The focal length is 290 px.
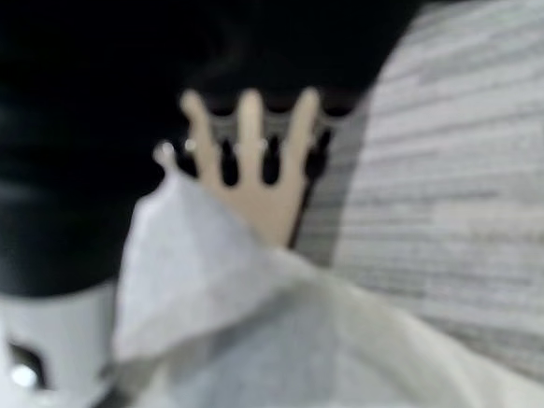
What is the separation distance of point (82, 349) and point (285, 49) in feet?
0.285

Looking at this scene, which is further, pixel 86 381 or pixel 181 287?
pixel 181 287

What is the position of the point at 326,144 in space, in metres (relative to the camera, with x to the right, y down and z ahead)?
(0.026, -0.028, 0.144)

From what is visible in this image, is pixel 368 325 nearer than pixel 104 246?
No

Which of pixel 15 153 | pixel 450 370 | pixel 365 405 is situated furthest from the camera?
pixel 450 370

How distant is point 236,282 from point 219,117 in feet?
0.226

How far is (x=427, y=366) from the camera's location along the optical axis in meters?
0.116

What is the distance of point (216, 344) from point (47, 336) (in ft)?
0.187

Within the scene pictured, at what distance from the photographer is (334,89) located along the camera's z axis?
86 millimetres

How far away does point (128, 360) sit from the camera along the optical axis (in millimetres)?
102

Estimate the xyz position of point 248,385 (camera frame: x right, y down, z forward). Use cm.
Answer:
(-0.8, 6.1, 9.4)

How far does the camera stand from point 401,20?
0.071 m

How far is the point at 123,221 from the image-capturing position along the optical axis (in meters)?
0.063

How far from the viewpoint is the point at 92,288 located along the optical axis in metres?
0.064

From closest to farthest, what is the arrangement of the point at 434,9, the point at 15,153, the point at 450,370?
the point at 15,153, the point at 450,370, the point at 434,9

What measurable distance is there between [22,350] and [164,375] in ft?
0.158

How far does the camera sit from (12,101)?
0.046 meters

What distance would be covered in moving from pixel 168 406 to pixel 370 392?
2.68 inches

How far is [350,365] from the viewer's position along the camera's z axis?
0.343 feet

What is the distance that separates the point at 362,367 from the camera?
105 mm

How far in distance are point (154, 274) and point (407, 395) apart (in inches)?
4.25

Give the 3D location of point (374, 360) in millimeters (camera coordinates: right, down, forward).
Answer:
(38, 59, 109)

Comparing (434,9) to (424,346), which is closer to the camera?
(424,346)
